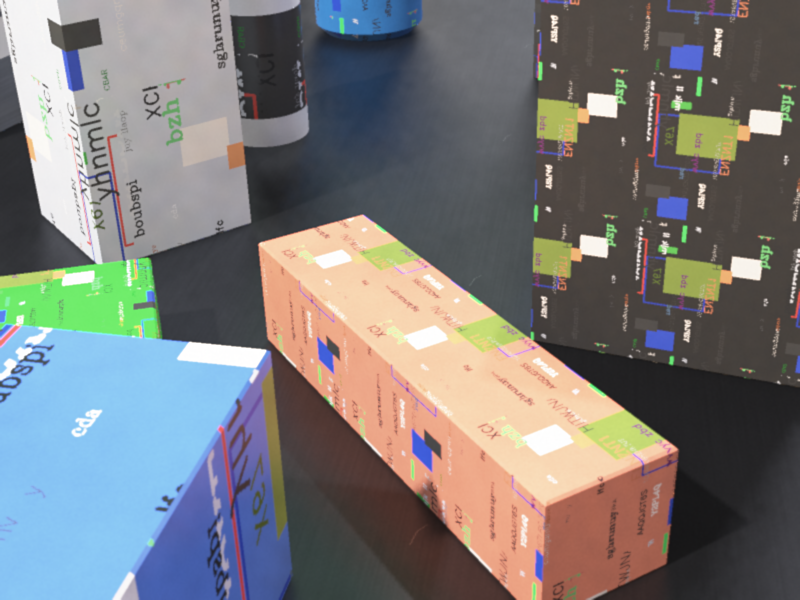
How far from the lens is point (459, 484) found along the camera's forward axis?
0.326 meters

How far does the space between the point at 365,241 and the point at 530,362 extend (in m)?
0.096

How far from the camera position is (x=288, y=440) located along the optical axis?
381mm

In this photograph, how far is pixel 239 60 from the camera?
1.907 ft

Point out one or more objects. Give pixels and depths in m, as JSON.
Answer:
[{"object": "box", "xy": [472, 413], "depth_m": 0.321}]

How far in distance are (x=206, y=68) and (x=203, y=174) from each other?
4.6 centimetres

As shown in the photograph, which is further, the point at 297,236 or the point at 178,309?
the point at 178,309

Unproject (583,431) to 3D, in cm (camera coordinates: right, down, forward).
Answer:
(4.9, 3.5, 31.2)

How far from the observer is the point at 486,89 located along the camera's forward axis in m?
0.668

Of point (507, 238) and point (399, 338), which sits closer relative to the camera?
point (399, 338)

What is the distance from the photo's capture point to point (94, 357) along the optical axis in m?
0.288

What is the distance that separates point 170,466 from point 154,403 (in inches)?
0.98

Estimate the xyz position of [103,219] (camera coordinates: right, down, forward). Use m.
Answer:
(-0.121, -0.033, 0.479)

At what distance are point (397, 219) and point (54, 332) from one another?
24.5 centimetres

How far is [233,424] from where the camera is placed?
268mm

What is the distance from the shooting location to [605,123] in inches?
14.94

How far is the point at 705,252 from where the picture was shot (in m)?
0.388
